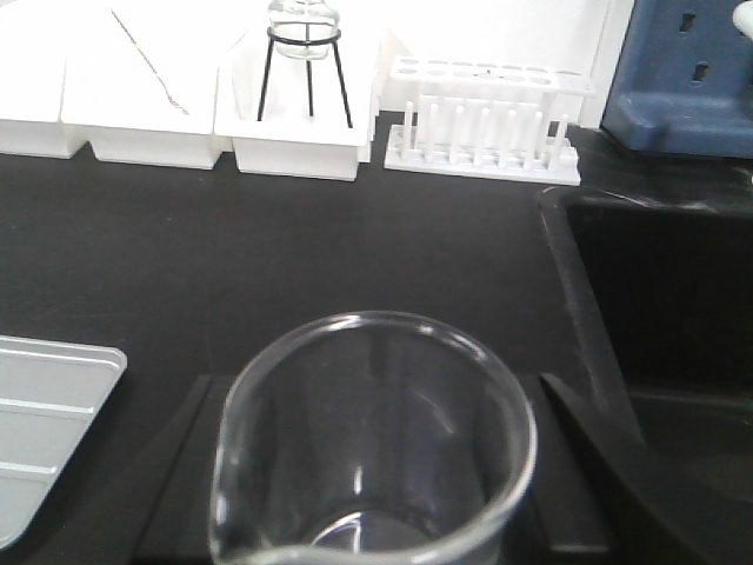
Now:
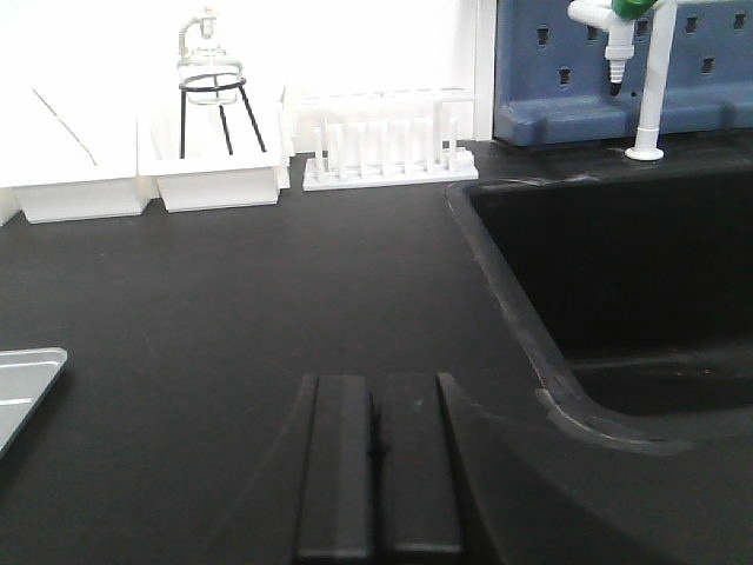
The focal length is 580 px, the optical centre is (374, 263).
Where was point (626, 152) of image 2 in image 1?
[751, 178]
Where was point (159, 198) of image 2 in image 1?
[232, 152]
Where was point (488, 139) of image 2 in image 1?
[595, 127]
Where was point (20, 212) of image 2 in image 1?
[88, 144]
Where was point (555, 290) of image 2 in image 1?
[635, 315]
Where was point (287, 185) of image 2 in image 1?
[367, 159]
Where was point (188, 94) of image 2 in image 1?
[276, 44]
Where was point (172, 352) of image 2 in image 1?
[232, 372]
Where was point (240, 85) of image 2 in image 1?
[334, 40]
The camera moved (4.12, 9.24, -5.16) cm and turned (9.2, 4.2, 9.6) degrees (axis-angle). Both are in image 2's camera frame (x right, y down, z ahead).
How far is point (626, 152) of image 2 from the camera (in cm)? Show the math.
Same point in image 1: (751, 178)
Lens distortion: small
Corrected for the turn = (751, 178) rotated by (-9.2, -4.2, -9.6) degrees = (677, 218)
Disparity in y = 218 - 152 = 66 px
Pixels from centre = 218 - 263 = -45 px
Depth = (focal length · move down - pixels from centre · move ahead) / disparity = (580 · 9.24 - (-45) · (-5.16)) / 66 = (5359.2 - 232.2) / 66 = 5127 / 66 = 77.7 cm
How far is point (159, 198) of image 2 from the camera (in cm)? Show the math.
Same point in image 1: (232, 152)
Lens distortion: small
Corrected for the turn = (232, 152) rotated by (-9.2, -4.2, -9.6) degrees = (180, 274)
Disparity in y = 274 - 198 = 76 px
Pixels from centre = 274 - 263 = 11 px
Depth = (focal length · move down - pixels from centre · move ahead) / disparity = (580 · 9.24 - 11 · (-5.16)) / 76 = (5359.2 - (-56.76)) / 76 = 5415.96 / 76 = 71.3 cm
